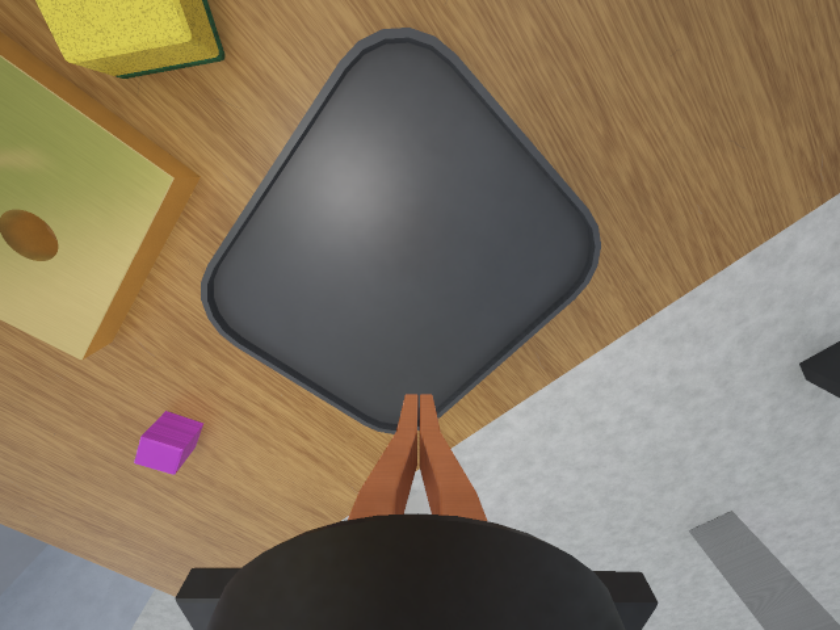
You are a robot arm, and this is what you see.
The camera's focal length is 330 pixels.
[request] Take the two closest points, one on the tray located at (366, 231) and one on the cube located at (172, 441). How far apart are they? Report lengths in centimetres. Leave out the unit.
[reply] 9.8
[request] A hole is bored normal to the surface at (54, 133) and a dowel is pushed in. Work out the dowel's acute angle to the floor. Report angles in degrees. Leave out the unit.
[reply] 90
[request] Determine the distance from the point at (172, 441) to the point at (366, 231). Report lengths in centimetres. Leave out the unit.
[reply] 23.5
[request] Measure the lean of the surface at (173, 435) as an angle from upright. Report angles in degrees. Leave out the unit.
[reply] 0
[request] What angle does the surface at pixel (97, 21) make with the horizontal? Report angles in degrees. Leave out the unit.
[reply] 0
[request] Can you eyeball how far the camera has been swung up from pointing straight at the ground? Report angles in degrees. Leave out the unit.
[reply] 25
